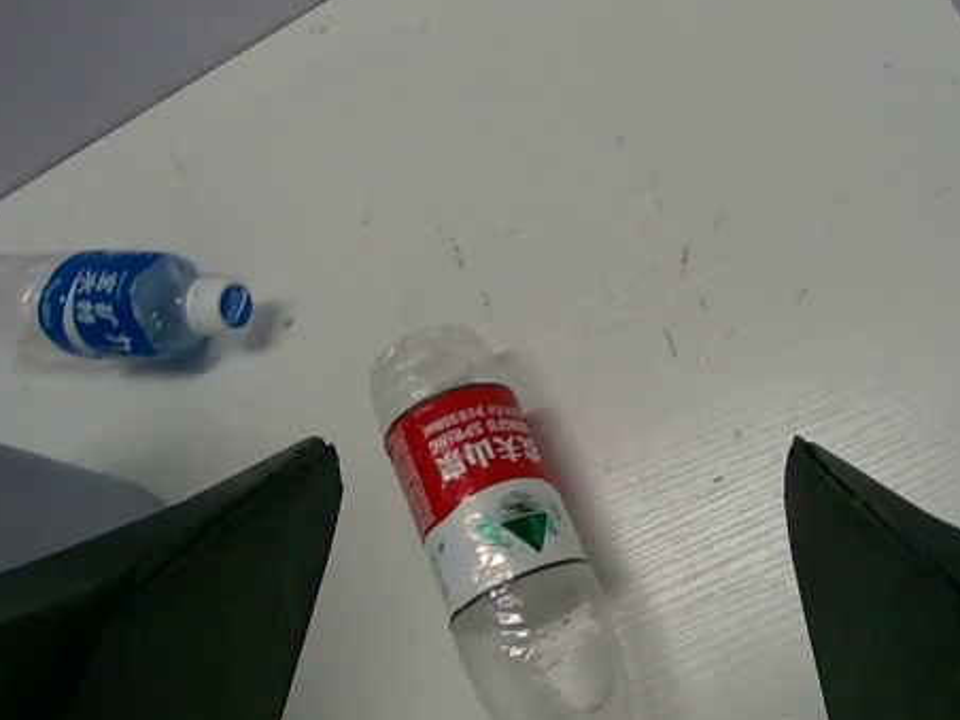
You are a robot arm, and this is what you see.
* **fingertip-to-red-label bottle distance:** 19.6 centimetres
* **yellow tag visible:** no
